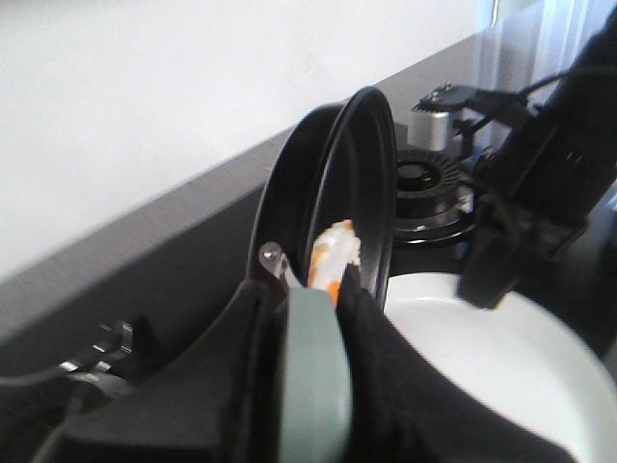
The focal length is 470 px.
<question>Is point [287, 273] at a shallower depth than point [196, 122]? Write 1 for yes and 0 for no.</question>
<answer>1</answer>
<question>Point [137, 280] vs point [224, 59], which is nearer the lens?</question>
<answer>point [137, 280]</answer>
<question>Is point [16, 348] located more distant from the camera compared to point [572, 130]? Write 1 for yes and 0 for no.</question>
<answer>1</answer>
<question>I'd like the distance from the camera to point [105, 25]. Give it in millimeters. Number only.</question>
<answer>509</answer>
